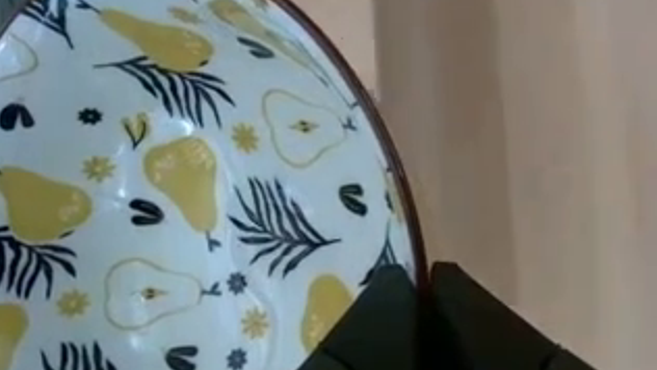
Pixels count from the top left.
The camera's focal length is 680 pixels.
Between pixel (21, 267) and pixel (641, 67), what's closest to the camera? pixel (21, 267)
Estimate the extra distance from the camera to pixel (599, 159) compared with pixel (140, 32). Report lengths in millimeters. Digits only. 221
What's the z-distance of pixel (612, 235) from the camera? Report lengths in millimeters. Digits only. 355
Find the depth of pixel (510, 82). Report lengths in millimeters. Digits only. 398
Say the depth of pixel (304, 96). Report lengths in millimeters. Digits only. 133
How far is it from pixel (21, 267) over to pixel (612, 235)? Report lengths in millimeters. Digits only. 299
